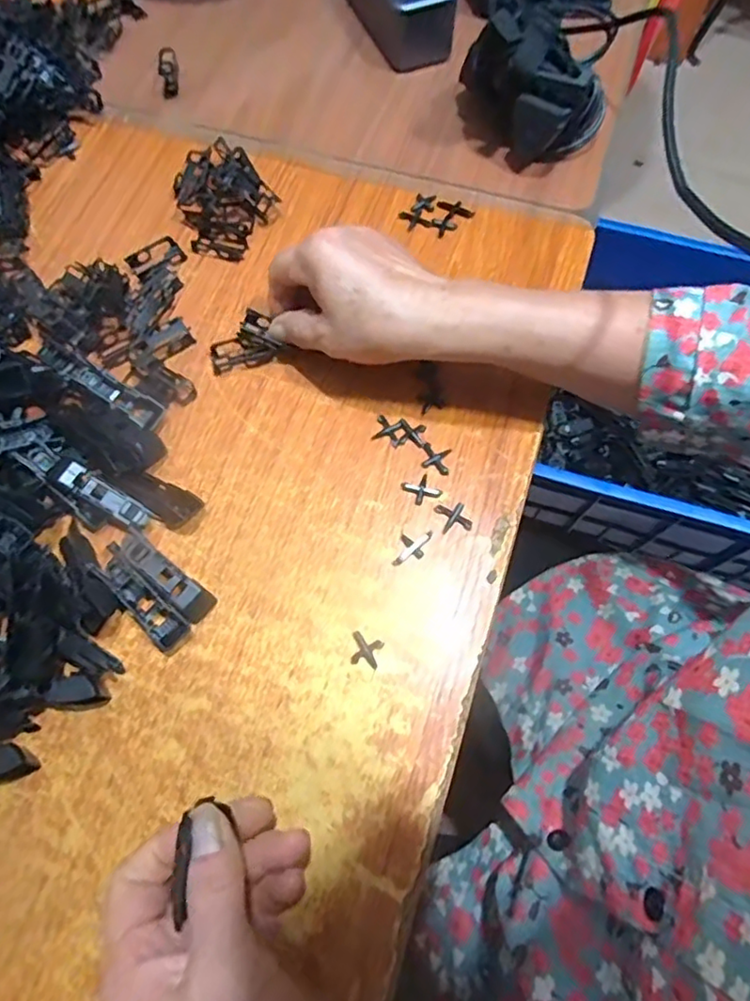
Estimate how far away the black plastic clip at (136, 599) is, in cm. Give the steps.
Opposite edges: (97, 563), (175, 651)
Physical size ≈ 6.6 cm
Apparent size = √((175 − 97)² + (651 − 563)²) = 118 px
Focal length ≈ 600 px
Distance from the camera = focal length × physical size ÷ apparent size = 600 × 6.6 ÷ 118 = 33.6 cm
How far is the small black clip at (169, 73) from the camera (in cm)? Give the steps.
Opposite edges: (168, 46), (168, 99)
Physical size ≈ 4.4 cm
Apparent size = 99 − 46 = 53 px
Distance from the camera = focal length × physical size ÷ apparent size = 600 × 4.4 ÷ 53 = 49.8 cm
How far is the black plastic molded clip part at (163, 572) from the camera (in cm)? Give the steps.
Opposite edges: (121, 541), (207, 616)
Physical size ≈ 6.5 cm
Apparent size = √((207 − 121)² + (616 − 541)²) = 114 px
Distance from the camera = focal length × physical size ÷ apparent size = 600 × 6.5 ÷ 114 = 34.2 cm
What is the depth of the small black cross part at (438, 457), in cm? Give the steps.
Opposite edges: (421, 463), (449, 470)
Physical size ≈ 1.8 cm
Apparent size = √((449 − 421)² + (470 − 463)²) = 29 px
Distance from the camera = focal length × physical size ÷ apparent size = 600 × 1.8 ÷ 29 = 37.2 cm
